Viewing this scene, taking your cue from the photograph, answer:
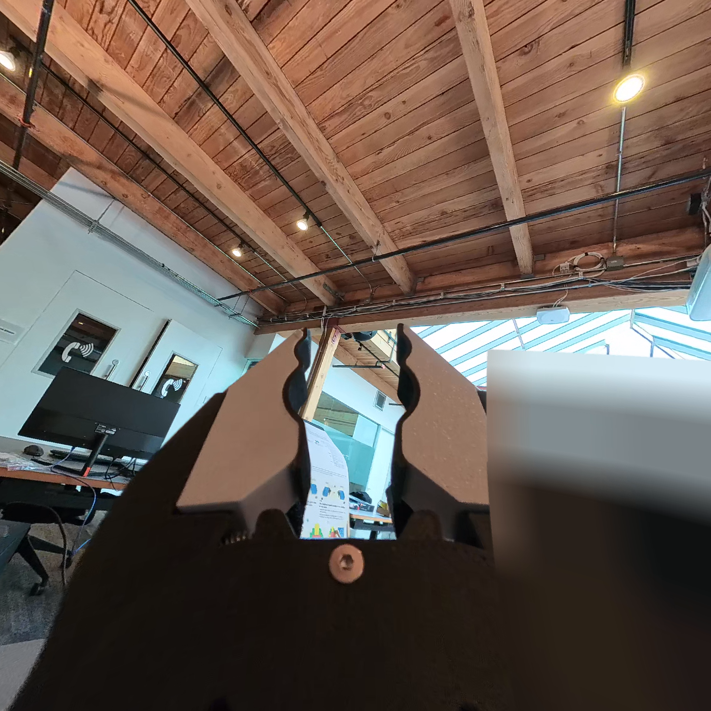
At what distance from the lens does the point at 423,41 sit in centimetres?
174.1

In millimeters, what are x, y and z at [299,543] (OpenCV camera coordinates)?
(-10, 33, 53)

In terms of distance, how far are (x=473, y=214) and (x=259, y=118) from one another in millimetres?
1967

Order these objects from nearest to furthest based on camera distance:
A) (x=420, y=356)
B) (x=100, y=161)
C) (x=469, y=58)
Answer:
1. (x=420, y=356)
2. (x=469, y=58)
3. (x=100, y=161)

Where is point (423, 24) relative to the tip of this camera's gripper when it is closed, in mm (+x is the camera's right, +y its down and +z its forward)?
(383, -1851, 1527)

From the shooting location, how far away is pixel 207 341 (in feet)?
15.69

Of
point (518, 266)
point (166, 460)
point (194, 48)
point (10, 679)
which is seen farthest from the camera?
point (518, 266)

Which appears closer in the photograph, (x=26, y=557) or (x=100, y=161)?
(x=26, y=557)

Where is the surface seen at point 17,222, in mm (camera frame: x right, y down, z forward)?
(-4387, -1731, 3869)

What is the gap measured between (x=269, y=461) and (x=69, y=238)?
197.73 inches

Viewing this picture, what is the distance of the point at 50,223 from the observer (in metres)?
3.41

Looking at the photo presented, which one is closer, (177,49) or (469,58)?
(469,58)

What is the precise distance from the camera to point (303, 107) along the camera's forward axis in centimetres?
220.8

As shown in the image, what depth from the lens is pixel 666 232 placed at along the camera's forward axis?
235.2 cm

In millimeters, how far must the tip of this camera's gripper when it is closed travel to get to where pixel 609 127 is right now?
2736

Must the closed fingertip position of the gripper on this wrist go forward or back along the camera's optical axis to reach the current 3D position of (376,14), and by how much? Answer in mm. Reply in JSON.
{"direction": "forward", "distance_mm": 1541}

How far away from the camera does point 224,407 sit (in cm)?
8.7

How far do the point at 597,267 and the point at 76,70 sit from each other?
4.31 m

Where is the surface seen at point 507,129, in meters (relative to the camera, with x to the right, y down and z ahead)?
(1.027, -1.523, 2.010)

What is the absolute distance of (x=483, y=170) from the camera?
2.31 metres

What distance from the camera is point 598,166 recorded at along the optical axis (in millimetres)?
2069

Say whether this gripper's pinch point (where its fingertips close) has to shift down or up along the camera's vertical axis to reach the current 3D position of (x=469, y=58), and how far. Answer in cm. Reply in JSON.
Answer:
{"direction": "up", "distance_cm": 152.9}

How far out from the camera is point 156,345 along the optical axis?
4148 millimetres

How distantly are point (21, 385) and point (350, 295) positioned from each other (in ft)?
12.80

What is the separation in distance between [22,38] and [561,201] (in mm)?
4490

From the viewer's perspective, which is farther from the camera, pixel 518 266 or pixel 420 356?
pixel 518 266

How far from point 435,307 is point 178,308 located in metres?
3.70
